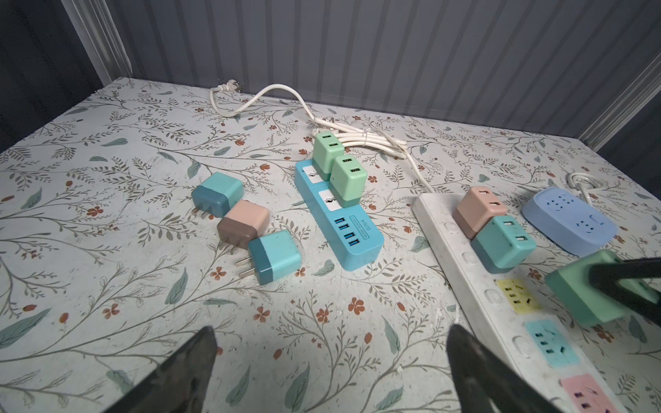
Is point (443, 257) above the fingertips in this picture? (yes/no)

Yes.

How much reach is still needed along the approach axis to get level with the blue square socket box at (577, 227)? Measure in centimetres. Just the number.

21.3

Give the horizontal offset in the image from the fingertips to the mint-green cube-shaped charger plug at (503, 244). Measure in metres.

0.176 right

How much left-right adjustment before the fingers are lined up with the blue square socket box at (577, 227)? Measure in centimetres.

35.0 right

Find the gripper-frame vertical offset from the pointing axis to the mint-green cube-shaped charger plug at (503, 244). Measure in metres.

0.048 down

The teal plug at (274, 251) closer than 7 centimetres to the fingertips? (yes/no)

No.

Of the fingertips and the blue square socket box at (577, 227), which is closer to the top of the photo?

The blue square socket box at (577, 227).

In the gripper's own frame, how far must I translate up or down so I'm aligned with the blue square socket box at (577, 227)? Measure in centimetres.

8.3 down

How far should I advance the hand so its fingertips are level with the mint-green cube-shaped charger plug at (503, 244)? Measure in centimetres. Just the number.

12.8

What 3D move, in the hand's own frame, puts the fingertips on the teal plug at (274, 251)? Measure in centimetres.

5.5 left, 5.6 down, 13.0 forward

